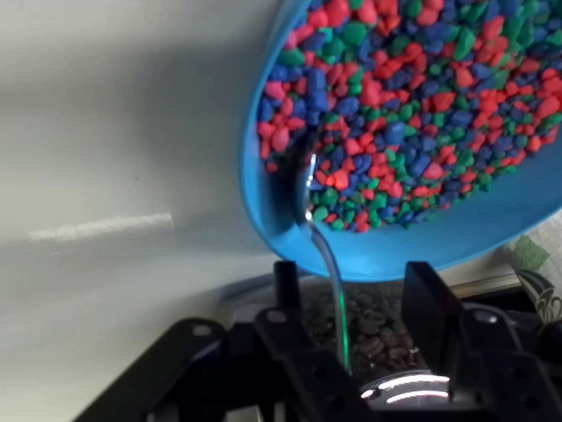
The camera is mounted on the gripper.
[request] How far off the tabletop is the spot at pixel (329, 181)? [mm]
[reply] 41
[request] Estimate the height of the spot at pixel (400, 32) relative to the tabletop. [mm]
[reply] 30
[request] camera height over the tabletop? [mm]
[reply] 187
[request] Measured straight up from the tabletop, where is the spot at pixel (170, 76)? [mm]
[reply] 0
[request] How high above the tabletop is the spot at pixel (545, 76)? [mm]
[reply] 36
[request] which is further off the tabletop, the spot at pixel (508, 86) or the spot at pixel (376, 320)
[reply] spot at pixel (376, 320)
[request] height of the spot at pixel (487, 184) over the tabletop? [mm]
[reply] 43
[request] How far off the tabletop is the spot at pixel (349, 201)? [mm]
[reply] 45
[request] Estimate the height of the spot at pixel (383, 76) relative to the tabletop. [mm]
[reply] 33
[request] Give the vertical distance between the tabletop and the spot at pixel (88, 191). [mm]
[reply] 0
